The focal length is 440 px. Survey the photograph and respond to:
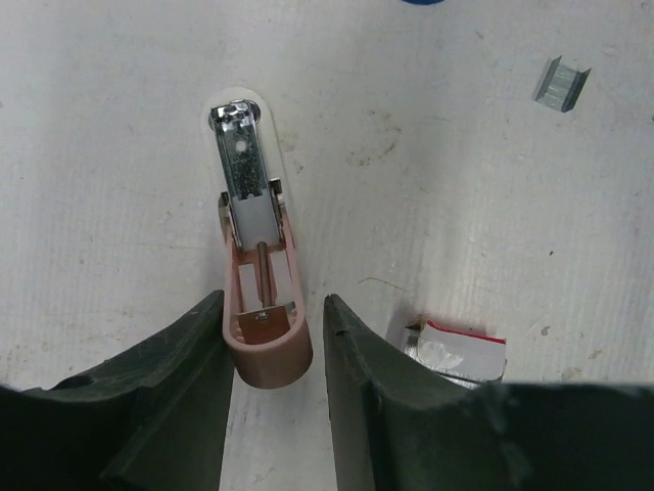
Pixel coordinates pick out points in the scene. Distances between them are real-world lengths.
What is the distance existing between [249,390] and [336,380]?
8.4cm

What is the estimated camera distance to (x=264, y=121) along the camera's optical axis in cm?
17.4

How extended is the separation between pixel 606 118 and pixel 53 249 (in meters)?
0.227

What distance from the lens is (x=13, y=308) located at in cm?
17.1

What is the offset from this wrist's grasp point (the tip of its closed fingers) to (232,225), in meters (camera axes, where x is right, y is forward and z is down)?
(-0.016, 0.007, -0.026)

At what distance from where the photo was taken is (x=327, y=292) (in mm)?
179

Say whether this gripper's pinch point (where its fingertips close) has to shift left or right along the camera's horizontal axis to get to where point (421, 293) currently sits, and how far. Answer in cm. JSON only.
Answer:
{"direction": "right", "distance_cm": 5.5}

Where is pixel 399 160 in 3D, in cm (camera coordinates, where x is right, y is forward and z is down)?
(2.8, 17.8, -3.4)

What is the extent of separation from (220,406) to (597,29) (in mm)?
196

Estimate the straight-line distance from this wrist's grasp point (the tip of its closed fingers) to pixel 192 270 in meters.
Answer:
0.047

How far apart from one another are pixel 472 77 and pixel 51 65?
0.168 metres

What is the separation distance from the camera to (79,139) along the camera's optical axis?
6.70 inches

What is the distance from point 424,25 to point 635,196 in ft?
0.354

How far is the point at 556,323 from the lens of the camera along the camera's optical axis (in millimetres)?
185

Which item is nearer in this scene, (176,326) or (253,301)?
(176,326)

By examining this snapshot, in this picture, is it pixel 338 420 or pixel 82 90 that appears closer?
pixel 338 420

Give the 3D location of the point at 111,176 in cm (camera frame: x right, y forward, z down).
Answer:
(-8.7, 17.2, -2.8)

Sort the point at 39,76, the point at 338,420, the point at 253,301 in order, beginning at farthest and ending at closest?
the point at 39,76 > the point at 253,301 > the point at 338,420

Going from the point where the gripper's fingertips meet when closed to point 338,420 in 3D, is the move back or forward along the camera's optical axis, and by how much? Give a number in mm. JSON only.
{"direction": "back", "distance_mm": 44}

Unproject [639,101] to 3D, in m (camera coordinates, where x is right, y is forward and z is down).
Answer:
(0.122, 0.183, -0.056)

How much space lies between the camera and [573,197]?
18.3cm

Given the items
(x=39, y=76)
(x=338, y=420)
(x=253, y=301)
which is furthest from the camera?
(x=39, y=76)

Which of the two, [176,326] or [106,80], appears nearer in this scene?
[176,326]

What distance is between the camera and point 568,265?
0.604 ft

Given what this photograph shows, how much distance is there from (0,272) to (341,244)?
14.1 centimetres

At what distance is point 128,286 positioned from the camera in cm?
17.4

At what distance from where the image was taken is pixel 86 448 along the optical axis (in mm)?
49
